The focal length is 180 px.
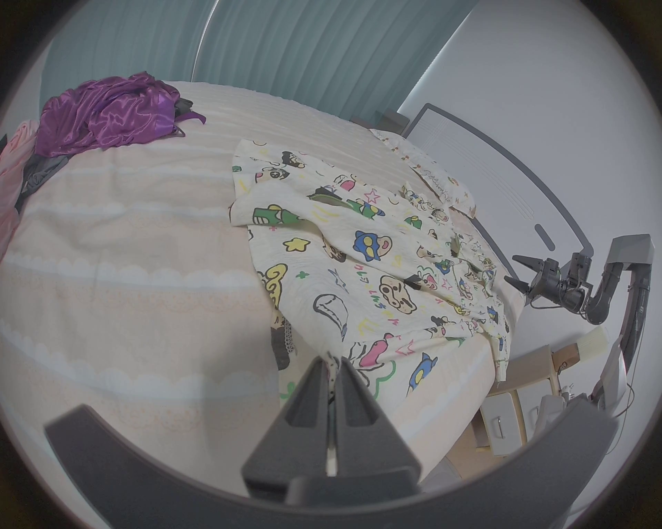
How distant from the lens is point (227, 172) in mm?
200

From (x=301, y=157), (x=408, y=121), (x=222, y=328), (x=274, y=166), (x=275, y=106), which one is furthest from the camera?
(x=408, y=121)

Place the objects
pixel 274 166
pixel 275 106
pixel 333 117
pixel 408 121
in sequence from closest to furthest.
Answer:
1. pixel 274 166
2. pixel 275 106
3. pixel 333 117
4. pixel 408 121

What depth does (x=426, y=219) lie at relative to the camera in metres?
0.346

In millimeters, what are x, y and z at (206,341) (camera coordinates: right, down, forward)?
(-80, 50, 96)

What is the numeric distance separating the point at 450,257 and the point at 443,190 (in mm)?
519

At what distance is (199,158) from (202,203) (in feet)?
0.358

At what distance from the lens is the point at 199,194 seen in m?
0.161

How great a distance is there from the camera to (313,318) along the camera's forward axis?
0.310ft

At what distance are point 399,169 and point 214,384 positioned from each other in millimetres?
804

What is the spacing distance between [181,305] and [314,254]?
0.362 ft

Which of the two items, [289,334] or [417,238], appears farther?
[417,238]

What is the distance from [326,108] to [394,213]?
1.426m

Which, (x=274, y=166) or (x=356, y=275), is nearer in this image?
(x=356, y=275)

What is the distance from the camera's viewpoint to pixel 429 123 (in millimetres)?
1006

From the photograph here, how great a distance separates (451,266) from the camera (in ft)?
0.984

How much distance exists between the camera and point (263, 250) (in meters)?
0.146

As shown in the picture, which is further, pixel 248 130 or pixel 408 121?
pixel 408 121

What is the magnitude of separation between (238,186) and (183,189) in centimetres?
6.5

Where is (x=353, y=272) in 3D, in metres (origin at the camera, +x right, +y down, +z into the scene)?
(0.023, 0.008, 0.172)

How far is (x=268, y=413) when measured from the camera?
8.6cm

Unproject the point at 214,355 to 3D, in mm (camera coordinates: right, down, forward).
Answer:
(-73, 58, 94)

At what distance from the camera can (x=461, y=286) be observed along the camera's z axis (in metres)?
0.289
